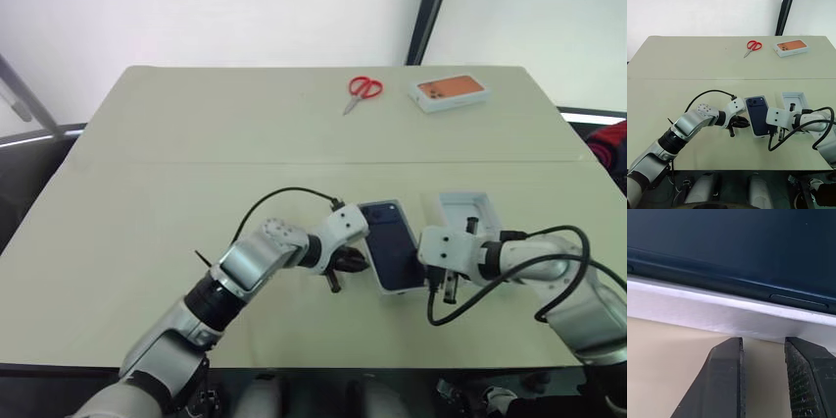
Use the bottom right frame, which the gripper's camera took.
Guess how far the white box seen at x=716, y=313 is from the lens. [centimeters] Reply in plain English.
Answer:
The camera is separated from the white box seen at x=716, y=313 by 9.1 centimeters.
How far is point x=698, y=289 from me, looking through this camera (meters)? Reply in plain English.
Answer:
In this image, the depth of point x=698, y=289 is roughly 0.088 meters.
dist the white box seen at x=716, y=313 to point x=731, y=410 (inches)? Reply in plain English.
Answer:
From the white box seen at x=716, y=313 to point x=731, y=410 it is 1.3 inches.
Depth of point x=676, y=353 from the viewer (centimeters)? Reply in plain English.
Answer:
Point x=676, y=353 has a depth from the camera of 10.0 centimeters.
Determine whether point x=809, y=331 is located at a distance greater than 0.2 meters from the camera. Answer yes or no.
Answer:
no
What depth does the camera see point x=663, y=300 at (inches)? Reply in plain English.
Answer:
Point x=663, y=300 appears at a camera distance of 3.4 inches.
